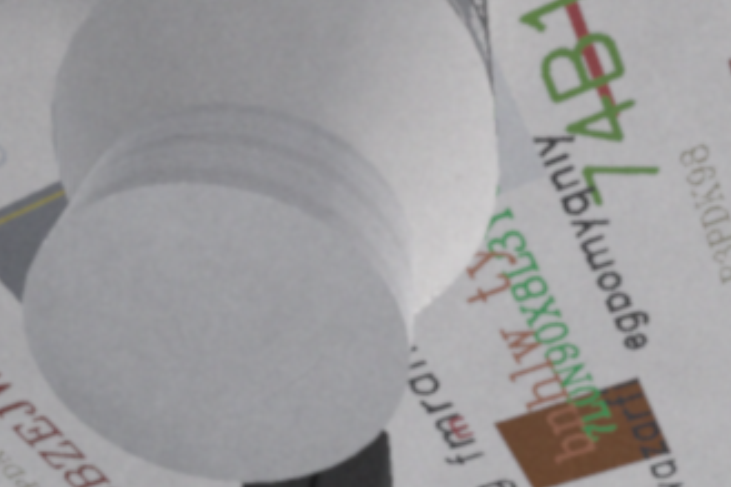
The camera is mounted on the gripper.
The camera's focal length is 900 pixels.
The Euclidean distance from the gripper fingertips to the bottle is 58 mm.
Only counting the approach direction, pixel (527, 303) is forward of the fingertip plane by 68 mm.
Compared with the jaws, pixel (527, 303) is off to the right.
